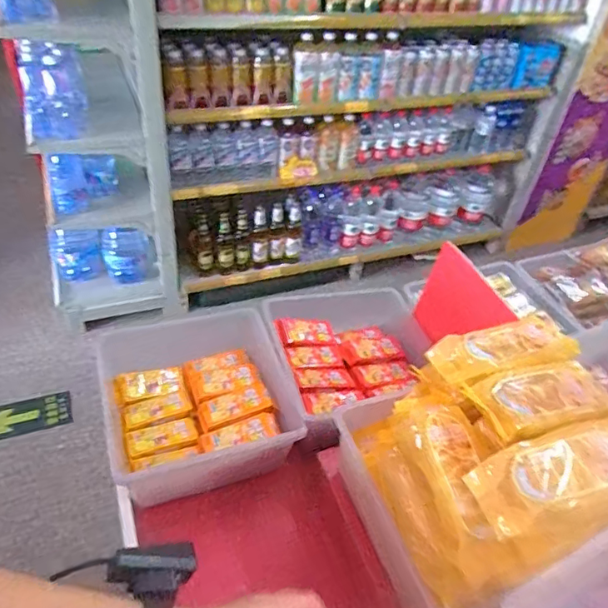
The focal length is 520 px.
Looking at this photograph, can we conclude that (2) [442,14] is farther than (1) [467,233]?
No

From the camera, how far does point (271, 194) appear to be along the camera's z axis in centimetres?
200.4

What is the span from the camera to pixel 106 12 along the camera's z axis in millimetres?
1468

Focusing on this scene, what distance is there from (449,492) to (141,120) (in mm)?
1495

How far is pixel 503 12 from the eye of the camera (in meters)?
1.795

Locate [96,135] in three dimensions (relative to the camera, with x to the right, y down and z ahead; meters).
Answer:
(-0.631, -0.512, 1.574)

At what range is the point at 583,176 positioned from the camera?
2.506 metres

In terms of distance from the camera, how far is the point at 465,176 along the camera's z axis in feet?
7.686

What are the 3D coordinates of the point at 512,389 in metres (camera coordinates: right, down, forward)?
(0.258, 0.105, 0.640)

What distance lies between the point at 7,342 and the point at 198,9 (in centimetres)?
142.1

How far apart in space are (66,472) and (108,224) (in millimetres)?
853

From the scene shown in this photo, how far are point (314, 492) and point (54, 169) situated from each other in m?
1.381

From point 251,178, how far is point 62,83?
686mm

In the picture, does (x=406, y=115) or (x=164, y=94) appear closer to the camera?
(x=164, y=94)

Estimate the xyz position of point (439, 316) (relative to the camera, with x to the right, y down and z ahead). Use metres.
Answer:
(0.267, 0.024, 1.023)

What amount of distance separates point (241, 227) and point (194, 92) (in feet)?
1.839

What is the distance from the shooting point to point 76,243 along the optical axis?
6.333 feet

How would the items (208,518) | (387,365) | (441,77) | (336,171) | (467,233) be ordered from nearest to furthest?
(208,518) → (387,365) → (441,77) → (336,171) → (467,233)

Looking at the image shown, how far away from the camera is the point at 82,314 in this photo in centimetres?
205.3

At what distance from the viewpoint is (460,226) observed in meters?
2.481

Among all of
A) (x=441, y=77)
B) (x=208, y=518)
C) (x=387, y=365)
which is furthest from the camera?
(x=441, y=77)

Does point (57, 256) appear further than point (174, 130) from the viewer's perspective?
Yes

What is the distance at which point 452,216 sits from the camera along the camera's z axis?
7.938 feet
